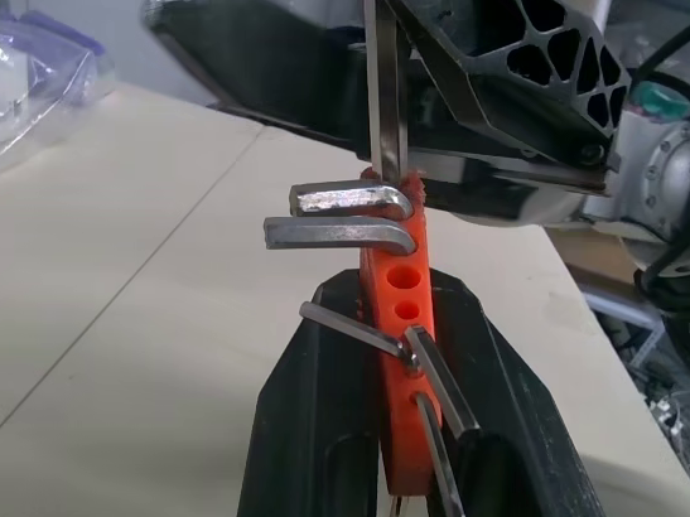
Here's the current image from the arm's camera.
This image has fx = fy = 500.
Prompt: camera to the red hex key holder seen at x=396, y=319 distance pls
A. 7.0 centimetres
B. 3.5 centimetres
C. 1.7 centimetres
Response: A. 7.0 centimetres

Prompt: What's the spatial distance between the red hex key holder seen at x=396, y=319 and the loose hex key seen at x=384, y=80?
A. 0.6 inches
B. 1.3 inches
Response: B. 1.3 inches

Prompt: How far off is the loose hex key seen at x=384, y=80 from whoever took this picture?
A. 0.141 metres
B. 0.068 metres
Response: B. 0.068 metres

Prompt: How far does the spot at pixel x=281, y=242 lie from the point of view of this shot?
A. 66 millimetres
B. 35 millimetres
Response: A. 66 millimetres

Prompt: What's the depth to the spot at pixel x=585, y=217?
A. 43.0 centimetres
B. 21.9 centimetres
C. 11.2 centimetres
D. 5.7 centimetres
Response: B. 21.9 centimetres

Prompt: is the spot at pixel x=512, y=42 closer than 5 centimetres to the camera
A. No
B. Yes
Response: A. No

